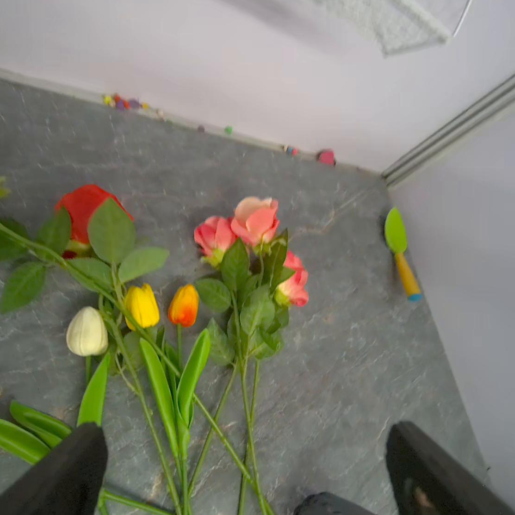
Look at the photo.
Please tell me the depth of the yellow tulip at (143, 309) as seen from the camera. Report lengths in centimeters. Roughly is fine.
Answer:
around 33 centimeters
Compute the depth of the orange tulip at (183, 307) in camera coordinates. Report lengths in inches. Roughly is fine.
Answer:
around 14 inches
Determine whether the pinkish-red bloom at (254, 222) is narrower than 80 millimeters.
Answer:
yep
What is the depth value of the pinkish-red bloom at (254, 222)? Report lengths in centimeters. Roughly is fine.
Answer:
around 41 centimeters
